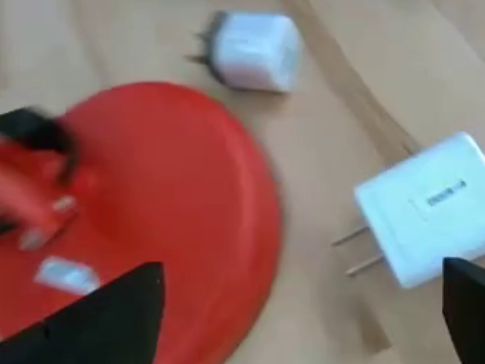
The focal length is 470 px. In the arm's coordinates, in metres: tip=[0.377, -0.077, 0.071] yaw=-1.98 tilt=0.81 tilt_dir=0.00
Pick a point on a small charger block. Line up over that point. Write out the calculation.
Small charger block: at (440, 210)
Spot straight below the gripper: (377, 324)
Gap right in the image ≈ 0.028 m
Gap up in the image ≈ 0.033 m
Image right, in the arm's axes = (cos(yaw), sin(yaw)) = (cos(-1.98), sin(-1.98)) = (-0.398, -0.917)
Image up, in the arm's axes = (-sin(yaw), cos(yaw)) = (0.917, -0.398)
Move = gap right × image right + gap up × image up = 0.028 × (-0.398, -0.917) + 0.033 × (0.917, -0.398) = (0.019, -0.039) m
New position = tip + move = (0.377, -0.077) + (0.019, -0.039) = (0.396, -0.116) m
Distance to move = √(0.019² + (-0.039)²) = 0.043 m
Lined up before the move (within 0.02 m)? 0.043 ≥ 0.02, so no
